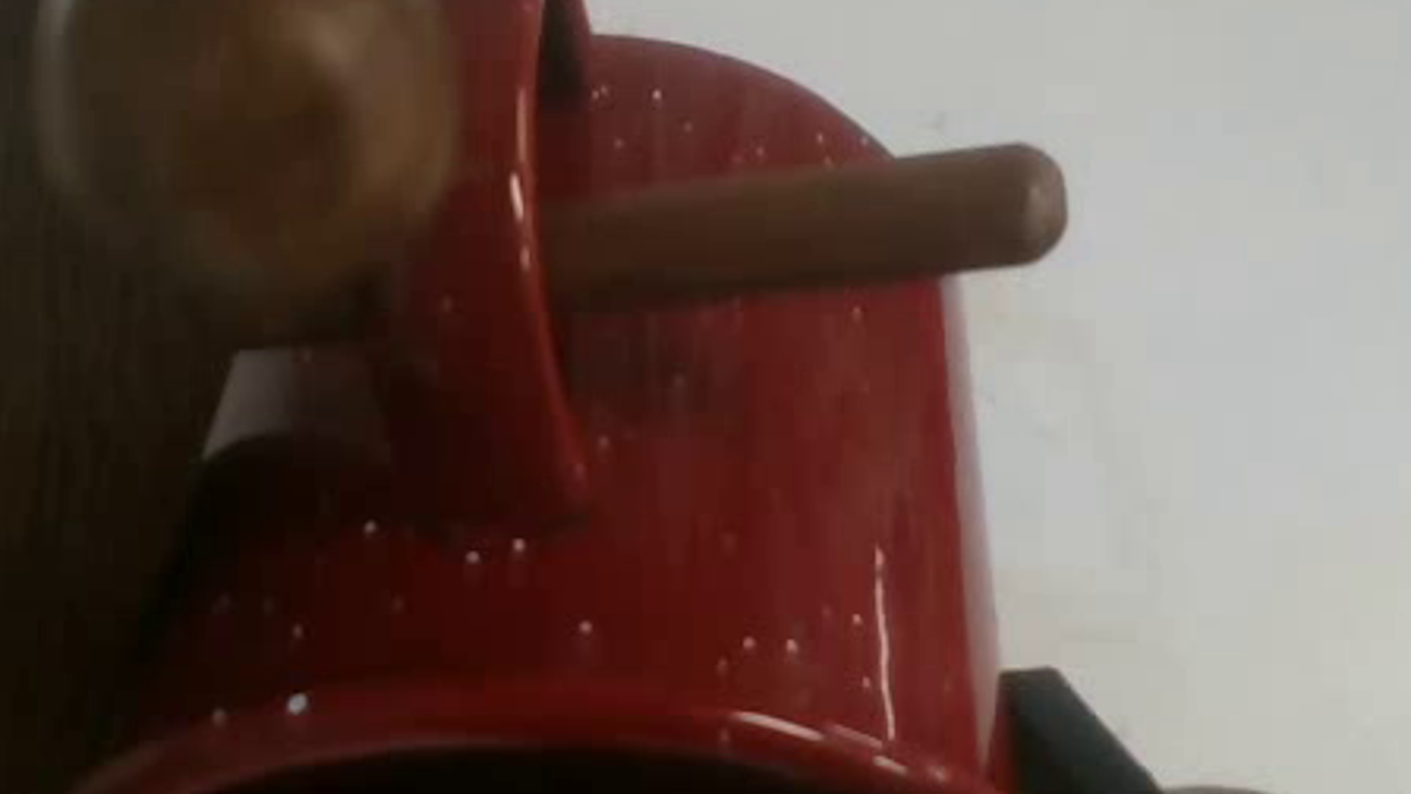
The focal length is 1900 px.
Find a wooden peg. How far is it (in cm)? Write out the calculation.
Position in the image: (817, 228)
Edges: (546, 260), (1065, 200)
Span in the image = sqrt((1065 - 546)^2 + (260 - 200)^2) = 522 px
Actual span ≈ 3.8 cm
Distance = focal length * actual span / span in the image = 1900 * 3.8 / 522 = 13.8 cm
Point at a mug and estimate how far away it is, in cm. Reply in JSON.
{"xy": [703, 527], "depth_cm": 14.1}
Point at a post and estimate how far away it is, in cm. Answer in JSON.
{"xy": [29, 527], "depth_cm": 15.9}
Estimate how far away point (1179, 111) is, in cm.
42.3
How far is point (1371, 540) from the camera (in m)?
0.377
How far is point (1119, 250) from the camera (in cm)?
39.2
